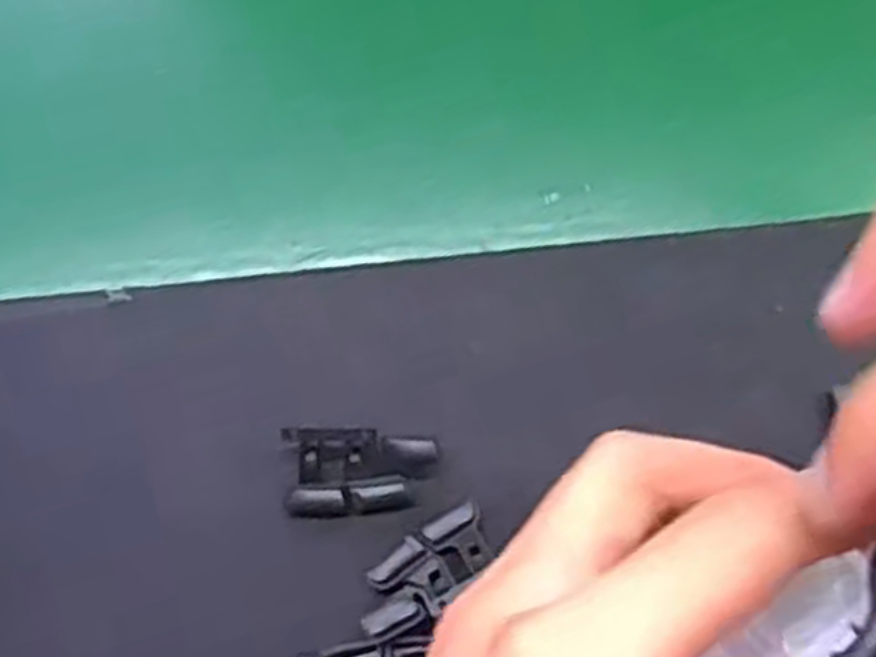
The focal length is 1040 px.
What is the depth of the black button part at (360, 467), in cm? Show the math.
Opposite edges: (285, 444), (439, 445)
Actual size ~ 4.3 cm
Size in the image = sqrt((439 - 285)**2 + (445 - 444)**2) = 154 px
Distance from the camera = focal length * actual size / size in the image = 1040 * 4.3 / 154 = 29.0 cm
